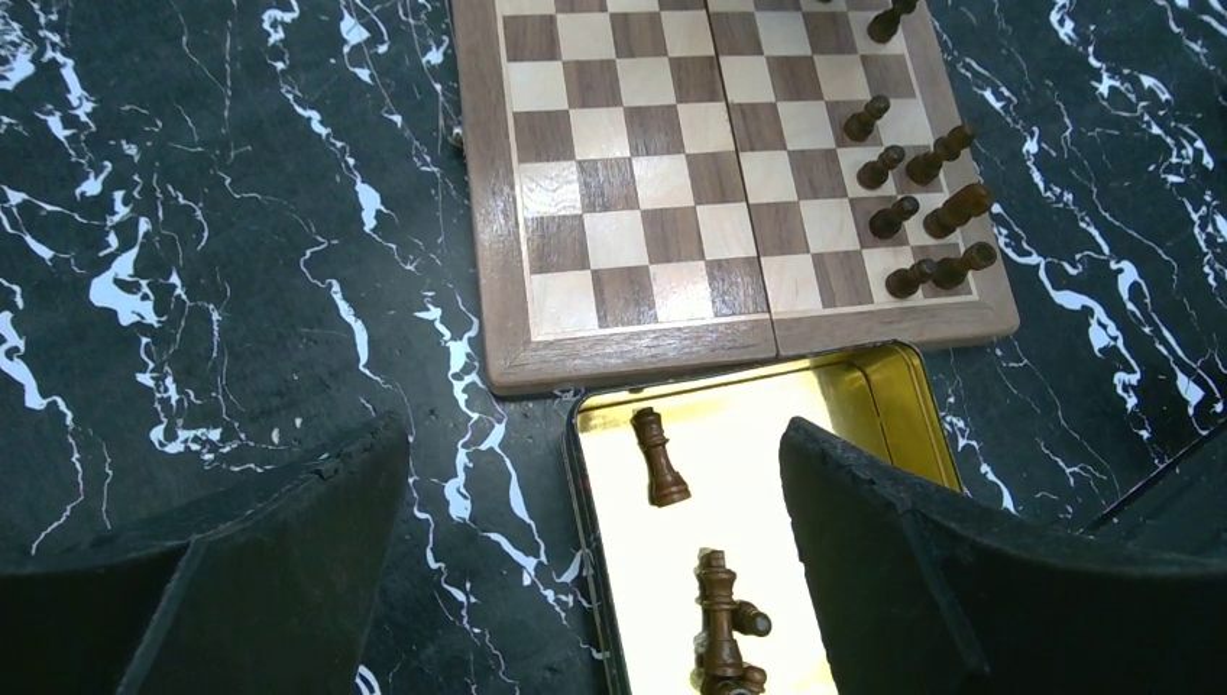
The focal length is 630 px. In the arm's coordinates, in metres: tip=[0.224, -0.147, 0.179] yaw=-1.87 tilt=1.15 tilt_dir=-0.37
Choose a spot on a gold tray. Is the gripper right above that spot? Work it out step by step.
Gold tray: pixel (858, 391)
Where the gripper would land: (548, 477)
Offset right in the picture ≈ 0.165 m
Offset up in the picture ≈ 0.046 m
Picture right, in the arm's axes = (cos(yaw), sin(yaw)) = (cos(-1.87), sin(-1.87)) = (-0.295, -0.956)
Picture up, in the arm's axes = (-sin(yaw), cos(yaw)) = (0.956, -0.295)
Move = offset right × picture right + offset up × picture up = 0.165 × (-0.295, -0.956) + 0.046 × (0.956, -0.295) = (-0.005, -0.171) m
Goal = tip + move = (0.224, -0.147) + (-0.005, -0.171) = (0.219, -0.318) m
Distance to move = √((-0.005)² + (-0.171)²) = 0.171 m
Lined up (within 0.02 m)? 0.171 ≥ 0.02, so no
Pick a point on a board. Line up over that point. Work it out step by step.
Board: pixel (679, 252)
Where the gripper would land: (548, 477)
Offset right in the picture ≈ 0.062 m
Offset up in the picture ≈ 0.111 m
Picture right, in the arm's axes = (cos(yaw), sin(yaw)) = (cos(-1.87), sin(-1.87)) = (-0.295, -0.956)
Picture up, in the arm's axes = (-sin(yaw), cos(yaw)) = (0.956, -0.295)
Move = offset right × picture right + offset up × picture up = 0.062 × (-0.295, -0.956) + 0.111 × (0.956, -0.295) = (0.088, -0.092) m
Goal = tip + move = (0.224, -0.147) + (0.088, -0.092) = (0.312, -0.239) m
Distance to move = √(0.088² + (-0.092)²) = 0.127 m
Lined up before moving (within 0.02 m)? 0.127 ≥ 0.02, so no
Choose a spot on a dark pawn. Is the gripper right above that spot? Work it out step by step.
Dark pawn: pixel (887, 220)
Where the gripper would land: (548, 477)
Offset right in the picture ≈ 0.172 m
Offset up in the picture ≈ 0.131 m
Picture right, in the arm's axes = (cos(yaw), sin(yaw)) = (cos(-1.87), sin(-1.87)) = (-0.295, -0.956)
Picture up, in the arm's axes = (-sin(yaw), cos(yaw)) = (0.956, -0.295)
Move = offset right × picture right + offset up × picture up = 0.172 × (-0.295, -0.956) + 0.131 × (0.956, -0.295) = (0.074, -0.203) m
Goal = tip + move = (0.224, -0.147) + (0.074, -0.203) = (0.298, -0.350) m
Distance to move = √(0.074² + (-0.203)²) = 0.216 m
Lined up (within 0.02 m)? 0.216 ≥ 0.02, so no
